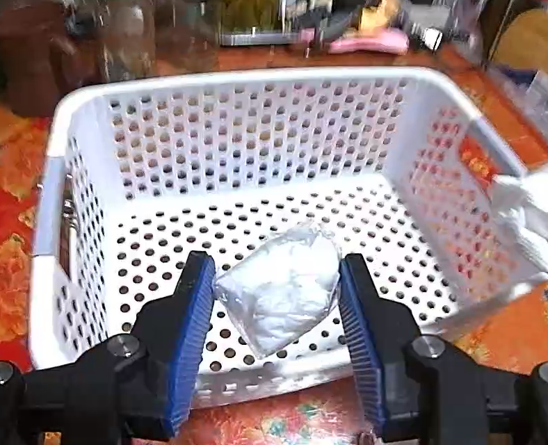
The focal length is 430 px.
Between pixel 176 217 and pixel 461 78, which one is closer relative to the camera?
pixel 176 217

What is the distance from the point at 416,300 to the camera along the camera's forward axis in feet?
1.107

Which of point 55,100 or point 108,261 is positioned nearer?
point 108,261

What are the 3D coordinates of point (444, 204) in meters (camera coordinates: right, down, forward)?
(0.145, -0.013, 0.346)

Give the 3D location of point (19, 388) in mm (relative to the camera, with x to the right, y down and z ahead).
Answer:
(-48, 34, 67)

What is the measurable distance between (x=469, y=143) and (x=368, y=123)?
9.1 cm

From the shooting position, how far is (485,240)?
0.302m

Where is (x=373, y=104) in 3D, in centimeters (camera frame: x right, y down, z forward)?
(8.4, -9.8, 34.6)

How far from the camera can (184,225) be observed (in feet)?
1.164

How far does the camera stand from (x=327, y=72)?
1.041 ft

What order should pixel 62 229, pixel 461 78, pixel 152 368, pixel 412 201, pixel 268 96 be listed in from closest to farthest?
pixel 152 368
pixel 62 229
pixel 268 96
pixel 412 201
pixel 461 78

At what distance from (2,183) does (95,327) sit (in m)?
0.216

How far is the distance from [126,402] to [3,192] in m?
0.375

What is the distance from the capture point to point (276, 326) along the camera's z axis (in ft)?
0.409

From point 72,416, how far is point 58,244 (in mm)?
166

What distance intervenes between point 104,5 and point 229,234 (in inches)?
9.87

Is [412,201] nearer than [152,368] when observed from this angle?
No

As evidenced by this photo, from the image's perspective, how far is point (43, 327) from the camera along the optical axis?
0.169 metres

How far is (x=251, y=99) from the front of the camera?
31.3 cm

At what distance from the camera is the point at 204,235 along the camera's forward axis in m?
0.347

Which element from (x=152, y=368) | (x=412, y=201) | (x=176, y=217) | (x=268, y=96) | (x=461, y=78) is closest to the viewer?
(x=152, y=368)

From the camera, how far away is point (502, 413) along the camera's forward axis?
67 millimetres

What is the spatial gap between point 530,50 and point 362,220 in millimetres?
607
